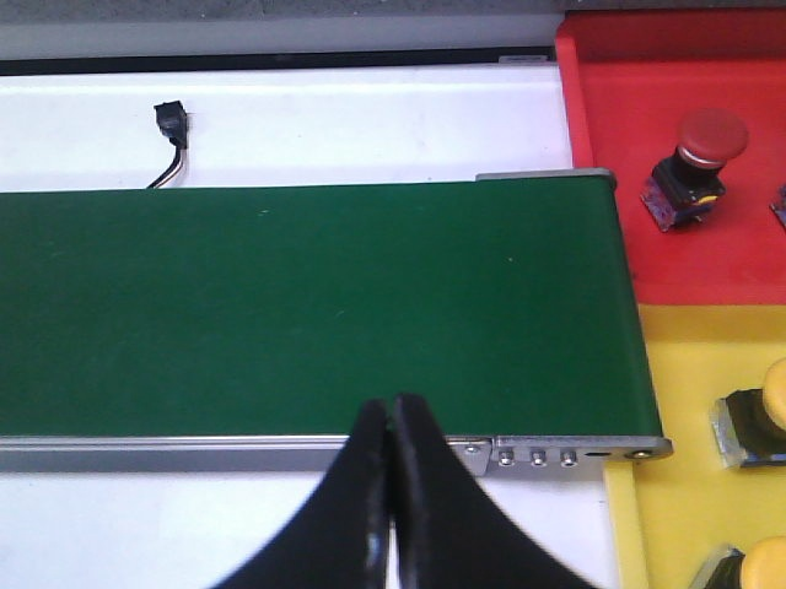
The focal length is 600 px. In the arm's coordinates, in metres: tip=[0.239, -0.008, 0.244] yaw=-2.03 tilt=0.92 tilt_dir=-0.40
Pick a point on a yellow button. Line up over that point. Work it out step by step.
Yellow button: pixel (776, 374)
Where the gripper would land: (437, 564)
Error right in the picture ~ 0.157 m
Error up in the picture ~ 0.072 m
Picture right, in the arm's axes = (cos(yaw), sin(yaw)) = (cos(-2.03), sin(-2.03)) = (-0.443, -0.896)
Picture up, in the arm's axes = (-sin(yaw), cos(yaw)) = (0.896, -0.443)
Move = error right * picture right + error up * picture up = 0.157 * (-0.443, -0.896) + 0.072 * (0.896, -0.443) = (-0.005, -0.173) m
Target = tip + move = (0.239, -0.008) + (-0.005, -0.173) = (0.234, -0.181) m
Distance to move = sqrt((-0.005)**2 + (-0.173)**2) = 0.173 m
Lined up to begin with (within 0.02 m)? 0.173 >= 0.02, so no
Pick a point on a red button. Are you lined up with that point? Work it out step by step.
Red button: pixel (714, 134)
Where the gripper would land: (437, 564)
Error right in the picture ~ 0.167 m
Error up in the picture ~ 0.213 m
Picture right, in the arm's axes = (cos(yaw), sin(yaw)) = (cos(-2.03), sin(-2.03)) = (-0.443, -0.896)
Picture up, in the arm's axes = (-sin(yaw), cos(yaw)) = (0.896, -0.443)
Move = error right * picture right + error up * picture up = 0.167 * (-0.443, -0.896) + 0.213 * (0.896, -0.443) = (0.117, -0.244) m
Target = tip + move = (0.239, -0.008) + (0.117, -0.244) = (0.356, -0.252) m
Distance to move = sqrt(0.117**2 + (-0.244)**2) = 0.271 m
Lined up (within 0.02 m)? 0.271 >= 0.02, so no
